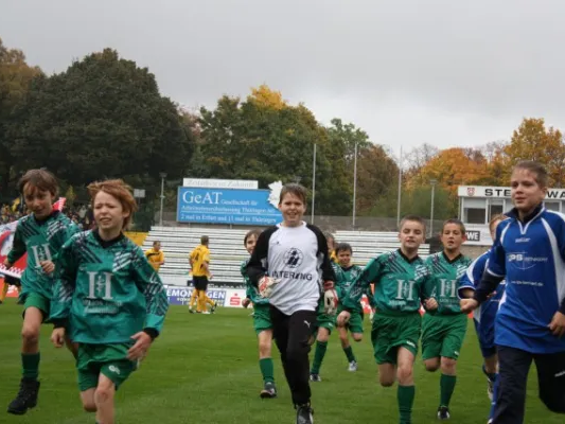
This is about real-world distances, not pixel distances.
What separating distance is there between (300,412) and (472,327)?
70.1 feet

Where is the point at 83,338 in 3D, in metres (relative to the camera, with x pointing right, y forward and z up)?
(-1.40, 6.89, -0.89)

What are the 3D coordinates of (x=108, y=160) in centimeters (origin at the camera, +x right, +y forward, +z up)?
(-1165, 6571, 345)

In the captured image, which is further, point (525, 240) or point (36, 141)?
point (36, 141)

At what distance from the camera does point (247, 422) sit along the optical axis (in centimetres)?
945

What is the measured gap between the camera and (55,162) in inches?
2631

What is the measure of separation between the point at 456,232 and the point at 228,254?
141 ft

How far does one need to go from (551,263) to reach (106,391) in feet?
10.7

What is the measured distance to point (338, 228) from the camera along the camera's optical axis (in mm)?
60961

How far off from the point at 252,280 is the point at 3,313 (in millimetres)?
16731

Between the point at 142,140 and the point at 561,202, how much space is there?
28.6 m

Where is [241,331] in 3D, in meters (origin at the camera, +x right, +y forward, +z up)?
(-0.96, 22.67, -2.76)

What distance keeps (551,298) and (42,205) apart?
4.87 meters

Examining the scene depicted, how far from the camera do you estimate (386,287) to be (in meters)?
9.64

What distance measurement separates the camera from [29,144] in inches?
2595

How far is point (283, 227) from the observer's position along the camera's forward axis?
935 cm

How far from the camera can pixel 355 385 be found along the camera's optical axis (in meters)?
13.1

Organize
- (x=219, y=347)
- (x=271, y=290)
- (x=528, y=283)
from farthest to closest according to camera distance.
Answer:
(x=219, y=347), (x=271, y=290), (x=528, y=283)

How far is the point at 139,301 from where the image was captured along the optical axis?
6.99 m

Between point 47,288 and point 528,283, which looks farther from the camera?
point 47,288

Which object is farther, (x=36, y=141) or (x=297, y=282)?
(x=36, y=141)

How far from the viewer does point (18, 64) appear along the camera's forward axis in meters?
70.2

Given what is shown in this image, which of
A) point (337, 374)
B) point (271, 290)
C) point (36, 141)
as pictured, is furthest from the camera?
point (36, 141)
